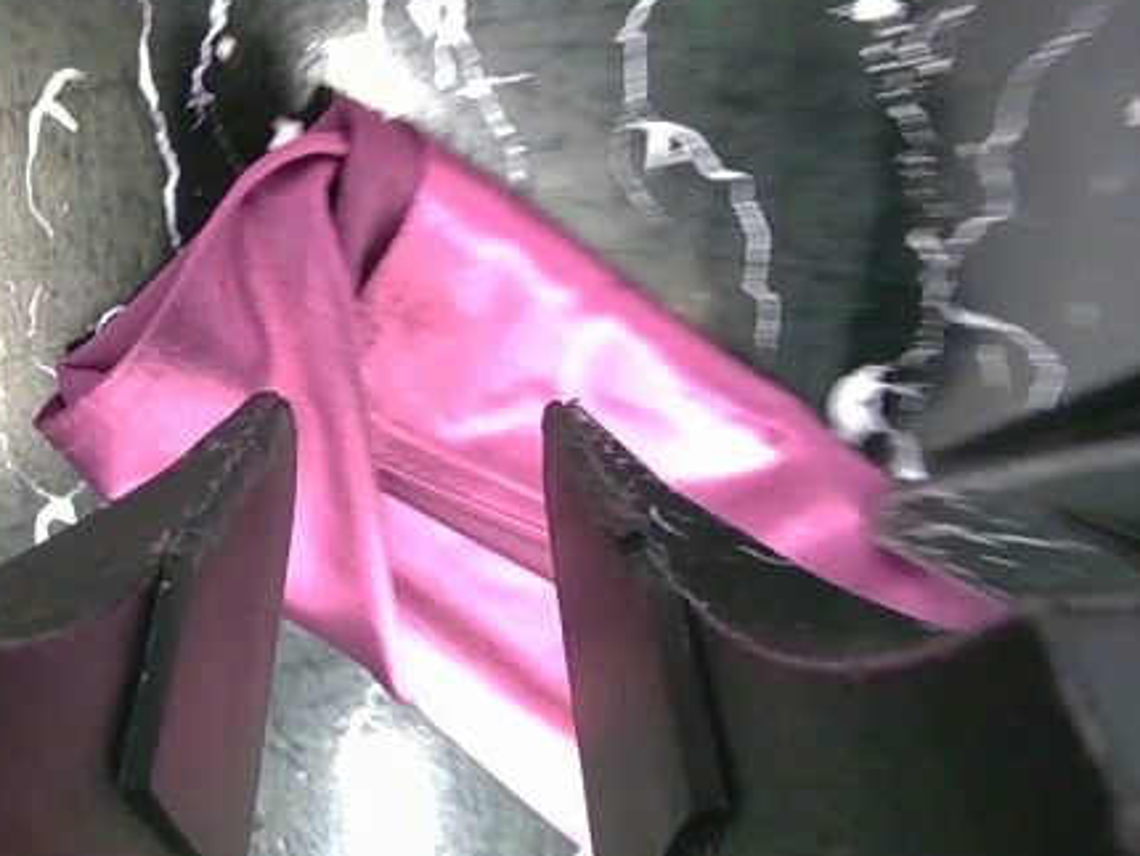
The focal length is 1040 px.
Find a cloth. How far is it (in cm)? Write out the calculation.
Pixel: (367, 279)
Edges: (384, 684), (661, 308)
Apparent span = √((661 − 384)² + (684 − 308)²) = 467 px
True span ≈ 8.9 cm
Distance = focal length × true span / apparent span = 1040 × 8.9 / 467 = 19.8 cm
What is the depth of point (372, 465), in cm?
18.4
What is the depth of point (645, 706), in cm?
8.8
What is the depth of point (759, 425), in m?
0.21
